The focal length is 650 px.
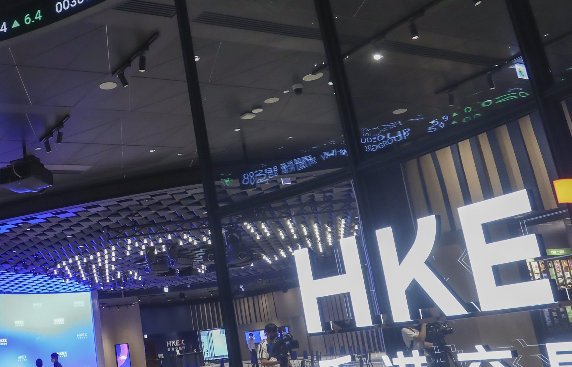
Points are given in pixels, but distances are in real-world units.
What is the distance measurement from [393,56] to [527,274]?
6.48 ft

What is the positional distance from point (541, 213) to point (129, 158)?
8.70 m

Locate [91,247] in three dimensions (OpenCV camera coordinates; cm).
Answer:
(-512, 170, 1659)

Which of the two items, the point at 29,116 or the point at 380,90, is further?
the point at 29,116

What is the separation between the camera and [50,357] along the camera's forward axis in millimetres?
19087

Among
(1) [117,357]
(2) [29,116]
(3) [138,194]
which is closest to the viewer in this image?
(2) [29,116]

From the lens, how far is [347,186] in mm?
3921

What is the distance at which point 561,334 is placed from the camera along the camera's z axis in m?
2.91

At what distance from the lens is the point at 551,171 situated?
18.6ft

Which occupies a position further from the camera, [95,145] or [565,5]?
[95,145]

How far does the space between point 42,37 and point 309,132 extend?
2.78 metres

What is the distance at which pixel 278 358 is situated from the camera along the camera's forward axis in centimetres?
828

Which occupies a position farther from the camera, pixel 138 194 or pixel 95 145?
pixel 138 194

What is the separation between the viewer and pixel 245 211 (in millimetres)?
4247

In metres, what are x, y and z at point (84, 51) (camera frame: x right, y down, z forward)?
(-2.05, -1.35, 6.39)

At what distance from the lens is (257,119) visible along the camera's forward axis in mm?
7084

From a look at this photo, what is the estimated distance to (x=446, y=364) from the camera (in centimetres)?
331

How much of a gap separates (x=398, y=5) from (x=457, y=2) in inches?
13.2

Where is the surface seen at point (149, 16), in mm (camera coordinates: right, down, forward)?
(-1259, -1548, 5904)

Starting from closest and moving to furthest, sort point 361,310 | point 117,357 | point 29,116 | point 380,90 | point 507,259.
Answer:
point 507,259
point 361,310
point 380,90
point 29,116
point 117,357

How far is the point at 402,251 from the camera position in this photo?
3.46 m

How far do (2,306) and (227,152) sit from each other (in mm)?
17868

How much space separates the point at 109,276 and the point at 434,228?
2094 cm
